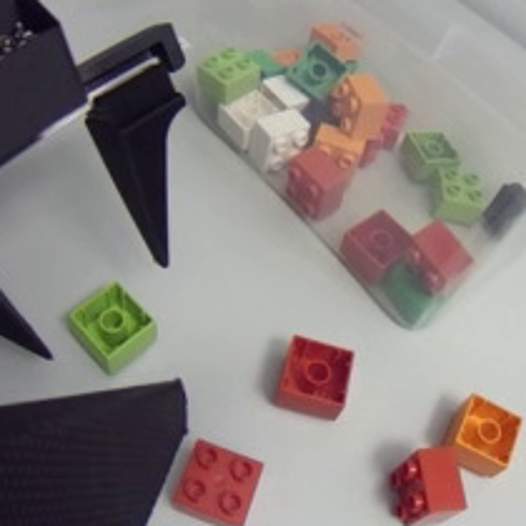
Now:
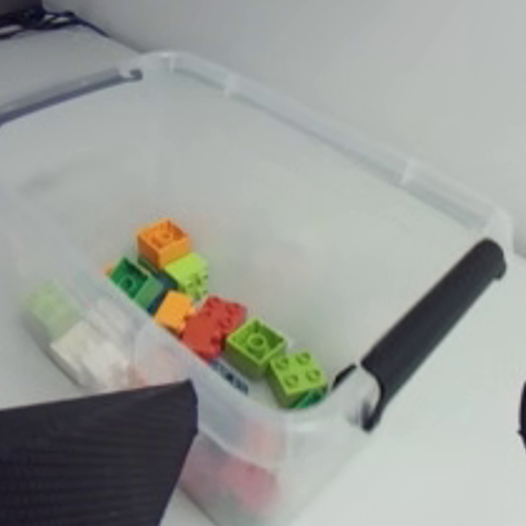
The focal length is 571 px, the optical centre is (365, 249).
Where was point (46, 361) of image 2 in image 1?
[206, 124]
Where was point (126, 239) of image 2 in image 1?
[304, 28]
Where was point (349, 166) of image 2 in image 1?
out of view
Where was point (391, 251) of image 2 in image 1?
out of view
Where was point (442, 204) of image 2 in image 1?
out of view
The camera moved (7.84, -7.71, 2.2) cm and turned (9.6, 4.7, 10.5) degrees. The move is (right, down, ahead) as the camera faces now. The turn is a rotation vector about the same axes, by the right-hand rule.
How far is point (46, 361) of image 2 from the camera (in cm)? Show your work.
Same point in image 1: (206, 124)
Lens distortion: too large to triangulate
Estimated depth ≈ 35.8 cm
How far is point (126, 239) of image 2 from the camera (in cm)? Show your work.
Same point in image 1: (304, 28)
Lens distortion: too large to triangulate
Estimated depth ≈ 44.2 cm
